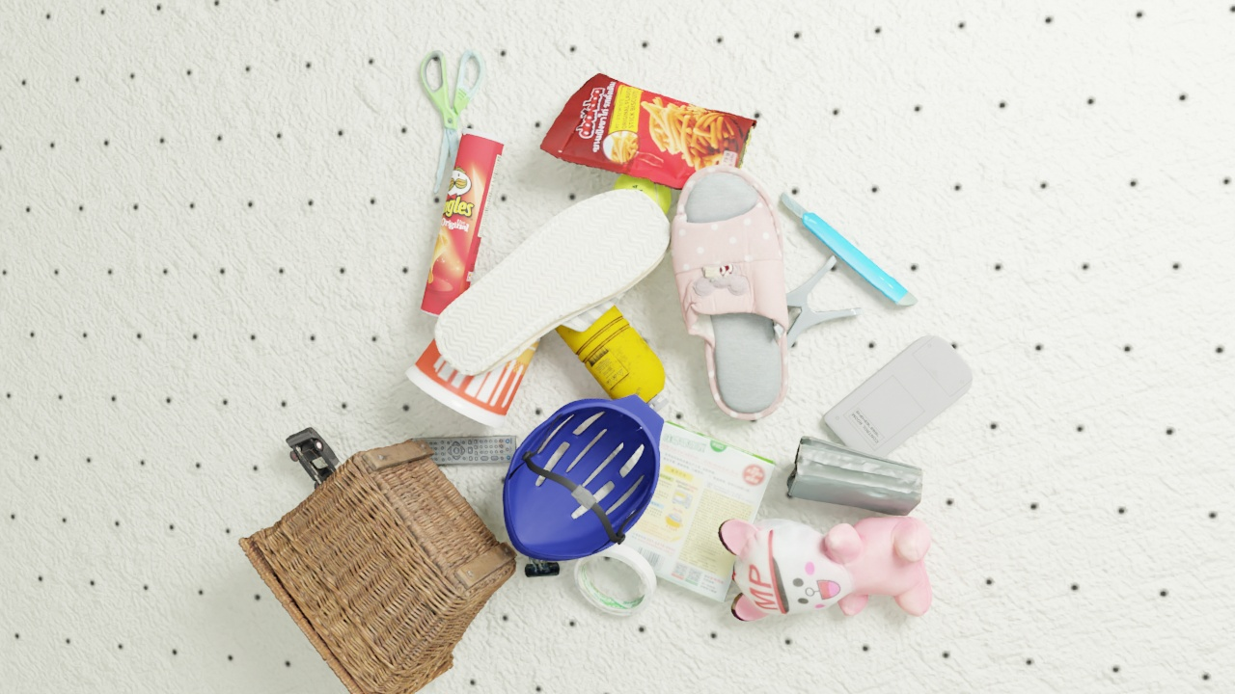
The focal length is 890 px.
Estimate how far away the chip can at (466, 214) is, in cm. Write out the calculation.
Edges: (481, 136), (438, 314)
Actual size across the line of sight ≈ 21.1 cm
Size in pixels = √((481 − 438)² + (314 − 136)²) = 183 px
Depth = focal length × actual size ÷ size in pixels = 890 × 21.1 ÷ 183 = 102.6 cm
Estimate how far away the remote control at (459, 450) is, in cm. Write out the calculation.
Edges: (414, 440), (516, 438)
Actual size across the line of sight ≈ 12.2 cm
Size in pixels = √((516 − 414)² + (440 − 438)²) = 102 px
Depth = focal length × actual size ÷ size in pixels = 890 × 12.2 ÷ 102 = 106.5 cm
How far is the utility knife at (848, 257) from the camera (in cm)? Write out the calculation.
Edges: (780, 197), (911, 306)
Actual size across the line of sight ≈ 18.1 cm
Size in pixels = √((911 − 780)² + (306 − 197)²) = 170 px
Depth = focal length × actual size ÷ size in pixels = 890 × 18.1 ÷ 170 = 94.8 cm
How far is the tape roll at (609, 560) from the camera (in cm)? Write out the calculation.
Edges: (574, 579), (656, 579)
Actual size across the line of sight ≈ 9.3 cm
Size in pixels = 656 − 574 = 82 px
Depth = focal length × actual size ÷ size in pixels = 890 × 9.3 ÷ 82 = 100.9 cm
